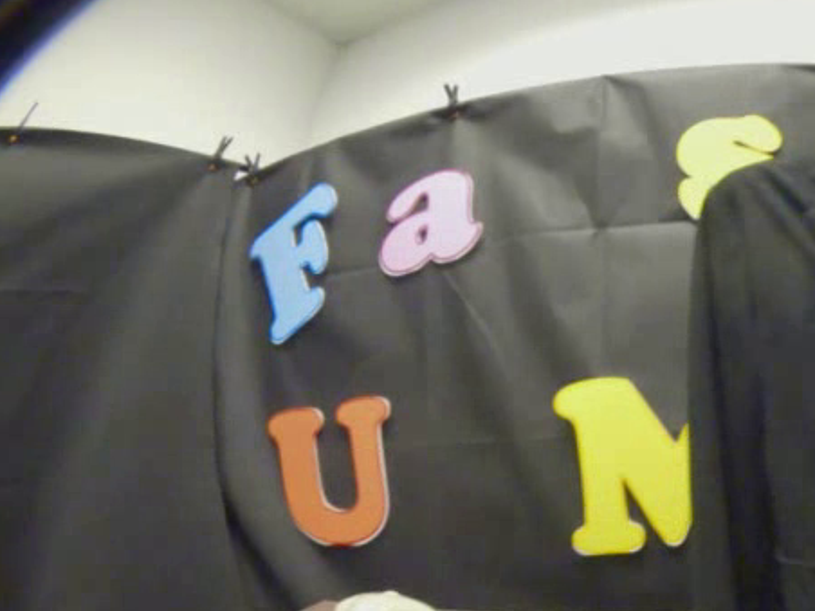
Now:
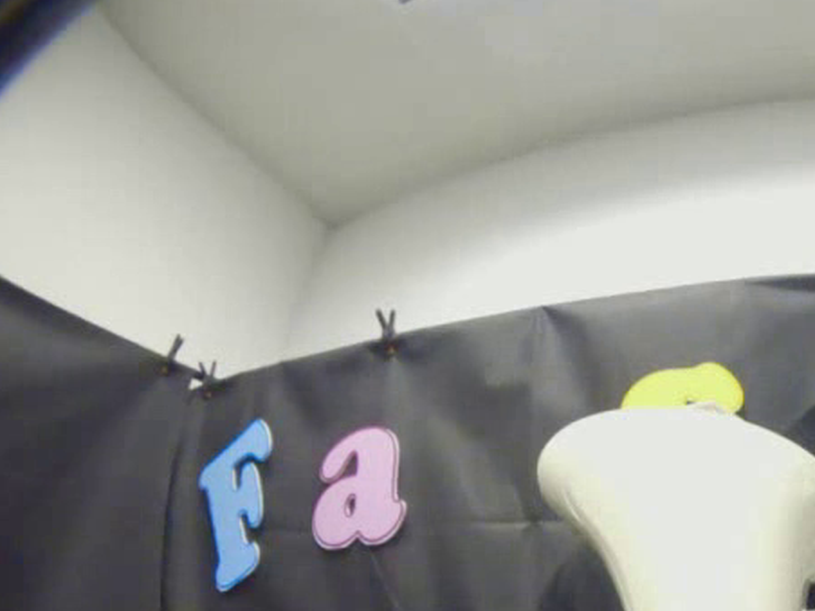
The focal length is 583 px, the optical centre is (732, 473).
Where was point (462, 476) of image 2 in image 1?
[534, 198]
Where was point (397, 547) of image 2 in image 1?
[471, 260]
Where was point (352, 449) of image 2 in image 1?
[421, 191]
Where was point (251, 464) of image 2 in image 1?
[313, 221]
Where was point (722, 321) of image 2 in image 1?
[761, 90]
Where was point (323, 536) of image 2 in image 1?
[392, 265]
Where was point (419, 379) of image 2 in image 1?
[486, 132]
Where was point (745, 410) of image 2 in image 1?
[782, 150]
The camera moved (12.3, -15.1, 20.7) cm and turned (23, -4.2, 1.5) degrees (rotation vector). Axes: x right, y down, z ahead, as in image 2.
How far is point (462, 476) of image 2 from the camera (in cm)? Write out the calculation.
In image 1: (534, 198)
Lens distortion: too large to triangulate
Depth ≈ 79.6 cm
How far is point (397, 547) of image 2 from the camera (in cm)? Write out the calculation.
In image 1: (471, 260)
Lens distortion: too large to triangulate
Depth ≈ 75.6 cm
